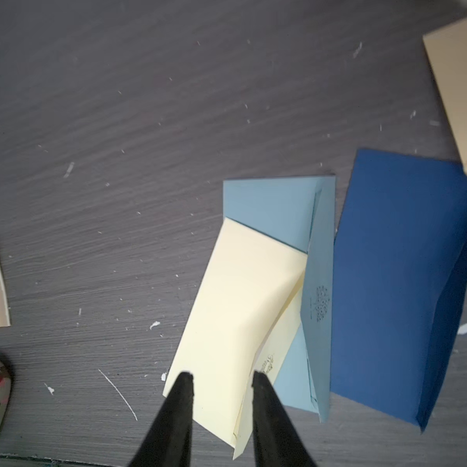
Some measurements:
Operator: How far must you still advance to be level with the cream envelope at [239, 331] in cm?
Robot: approximately 14.4 centimetres
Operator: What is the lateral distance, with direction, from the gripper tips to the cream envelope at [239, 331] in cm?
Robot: 1.1 centimetres right
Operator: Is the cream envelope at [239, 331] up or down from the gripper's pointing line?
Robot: down
